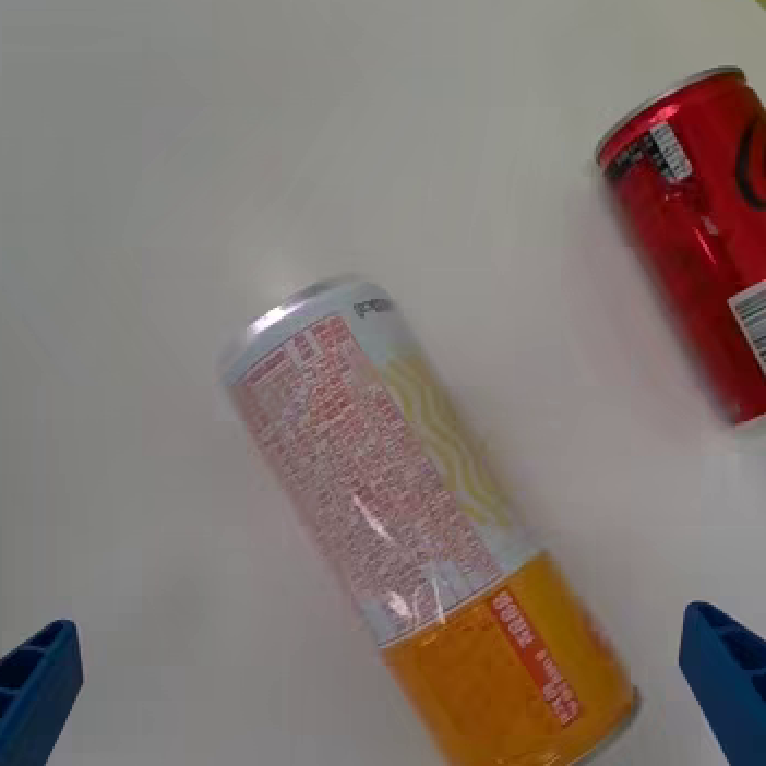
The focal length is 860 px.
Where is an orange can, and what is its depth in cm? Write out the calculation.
Pixel: (431, 540)
Edges: (345, 588), (501, 488)
Apparent size = √((501 − 345)² + (588 − 488)²) = 185 px
Real size ≈ 4.7 cm
Depth = focal length × real size ÷ apparent size = 860 × 4.7 ÷ 185 = 21.8 cm
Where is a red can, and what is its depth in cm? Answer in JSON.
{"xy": [747, 245], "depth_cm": 24.5}
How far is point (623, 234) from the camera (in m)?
0.294
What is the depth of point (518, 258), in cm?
28.6
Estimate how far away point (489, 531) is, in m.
0.208
